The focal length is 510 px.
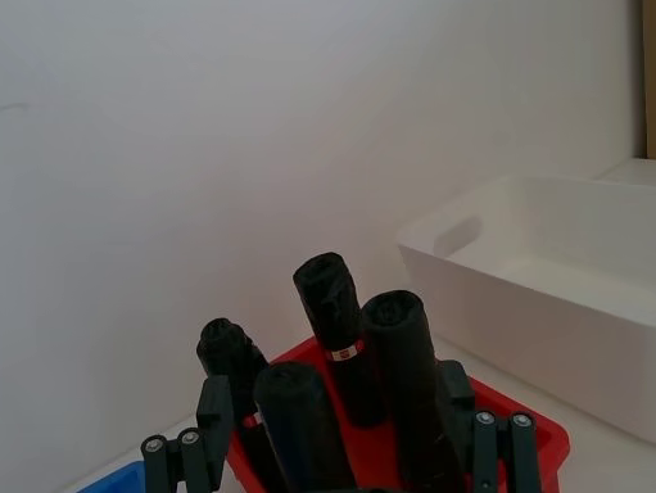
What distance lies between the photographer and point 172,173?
0.478m

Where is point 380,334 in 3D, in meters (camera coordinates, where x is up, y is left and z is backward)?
(-0.053, -0.032, -0.313)

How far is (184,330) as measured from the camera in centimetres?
51.6

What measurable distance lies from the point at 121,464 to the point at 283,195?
0.314m

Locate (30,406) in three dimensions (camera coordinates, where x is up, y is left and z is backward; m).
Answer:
(-0.144, 0.268, -0.452)

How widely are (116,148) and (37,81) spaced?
82 millimetres

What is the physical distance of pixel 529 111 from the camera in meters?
0.709

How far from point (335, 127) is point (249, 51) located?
0.125 meters

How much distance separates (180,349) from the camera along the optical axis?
20.37 inches

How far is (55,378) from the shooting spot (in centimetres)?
45.9

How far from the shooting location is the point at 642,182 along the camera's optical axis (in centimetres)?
76.0

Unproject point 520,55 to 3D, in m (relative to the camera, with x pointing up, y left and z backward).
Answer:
(0.259, -0.261, -0.677)

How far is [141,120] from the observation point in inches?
17.85

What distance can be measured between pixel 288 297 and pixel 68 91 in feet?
0.988

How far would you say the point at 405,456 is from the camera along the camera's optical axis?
14.10 inches

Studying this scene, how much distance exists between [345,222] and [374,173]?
0.067 metres

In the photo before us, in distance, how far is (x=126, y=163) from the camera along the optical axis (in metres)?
0.454

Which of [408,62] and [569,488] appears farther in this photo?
[408,62]

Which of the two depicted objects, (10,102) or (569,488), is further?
(10,102)

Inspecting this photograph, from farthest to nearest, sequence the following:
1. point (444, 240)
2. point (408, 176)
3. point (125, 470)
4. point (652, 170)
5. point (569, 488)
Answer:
point (652, 170)
point (408, 176)
point (444, 240)
point (125, 470)
point (569, 488)

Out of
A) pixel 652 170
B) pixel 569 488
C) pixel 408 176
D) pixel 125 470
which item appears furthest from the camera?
pixel 652 170

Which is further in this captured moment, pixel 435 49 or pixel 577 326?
pixel 435 49

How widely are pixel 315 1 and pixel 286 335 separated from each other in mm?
365
